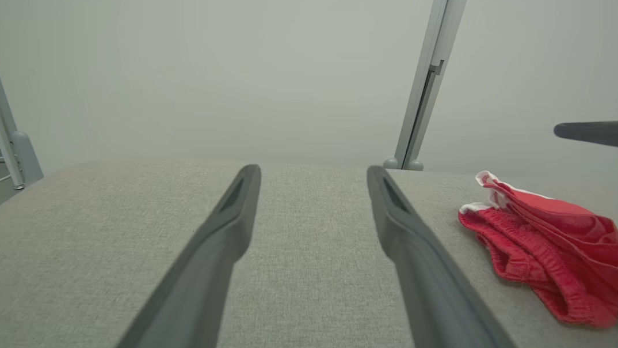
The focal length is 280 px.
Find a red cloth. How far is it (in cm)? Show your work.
Pixel: (597, 276)
Opposite edges: (556, 317), (598, 215)
Span in the image = sqrt((598 - 556)**2 + (317 - 215)**2) = 110 px
Actual span ~ 8.9 cm
Depth = focal length * actual span / span in the image = 280 * 8.9 / 110 = 22.7 cm
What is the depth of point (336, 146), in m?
0.741
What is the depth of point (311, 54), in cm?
63.3
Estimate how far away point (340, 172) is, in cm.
42.2
